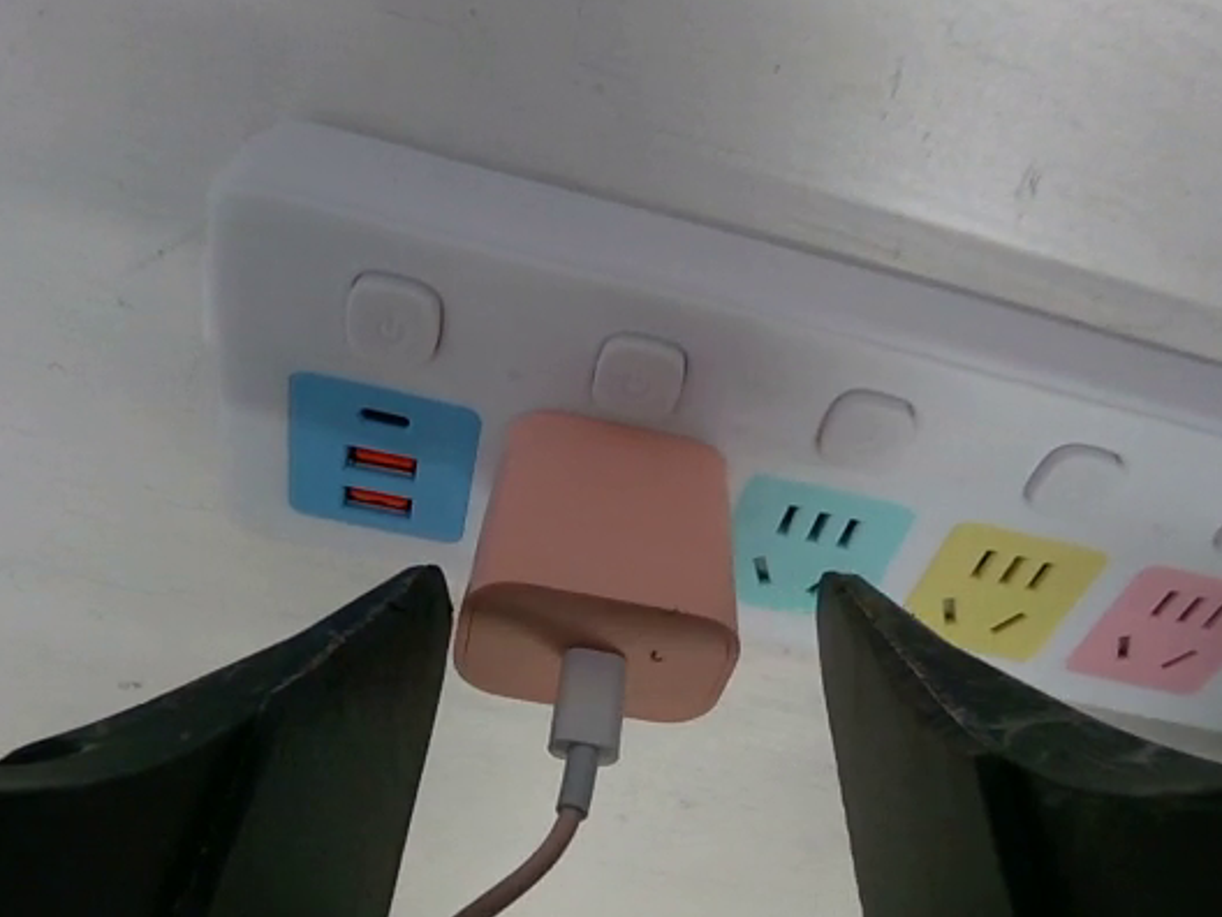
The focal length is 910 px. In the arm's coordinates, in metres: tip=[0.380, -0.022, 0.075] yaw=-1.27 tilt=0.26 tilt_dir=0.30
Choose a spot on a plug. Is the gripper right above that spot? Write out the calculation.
Plug: pixel (605, 538)
Going straight down, the gripper lands at: (630, 592)
Gap right in the picture ~ -0.004 m
Gap up in the picture ~ 0.015 m
Picture right, in the arm's axes = (cos(yaw), sin(yaw)) = (cos(-1.27), sin(-1.27)) = (0.296, -0.955)
Picture up, in the arm's axes = (-sin(yaw), cos(yaw)) = (0.955, 0.296)
Move = gap right * picture right + gap up * picture up = -0.004 * (0.296, -0.955) + 0.015 * (0.955, 0.296) = (0.013, 0.008) m
Target = tip + move = (0.380, -0.022) + (0.013, 0.008) = (0.393, -0.014) m
Length of the move = sqrt(0.013**2 + 0.008**2) = 0.015 m
Lined up (within 0.02 m)? 0.015 < 0.02, so yes
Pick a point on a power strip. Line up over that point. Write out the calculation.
Power strip: pixel (1172, 538)
Going straight down, the gripper lands at: (630, 592)
Gap right in the picture ~ 0.103 m
Gap up in the picture ~ -0.008 m (measured in the arm's xy plane; from this camera angle, the point appears above the landing spot)
Picture right, in the arm's axes = (cos(yaw), sin(yaw)) = (cos(-1.27), sin(-1.27)) = (0.296, -0.955)
Picture up, in the arm's axes = (-sin(yaw), cos(yaw)) = (0.955, 0.296)
Move = gap right * picture right + gap up * picture up = 0.103 * (0.296, -0.955) + (-0.008) * (0.955, 0.296) = (0.023, -0.101) m
Target = tip + move = (0.380, -0.022) + (0.023, -0.101) = (0.403, -0.123) m
Length of the move = sqrt(0.023**2 + (-0.101)**2) = 0.104 m
Lined up before moving (within 0.02 m)? 0.104 >= 0.02, so no
